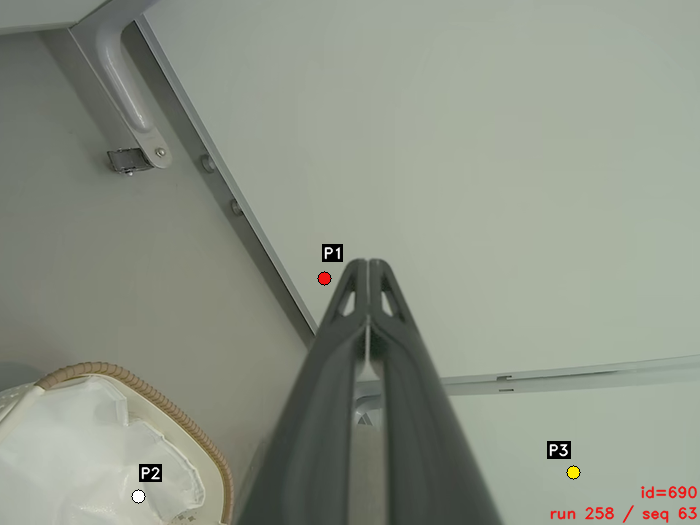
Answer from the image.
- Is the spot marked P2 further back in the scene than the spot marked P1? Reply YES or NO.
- NO.
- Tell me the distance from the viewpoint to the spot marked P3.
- 1022 millimeters.
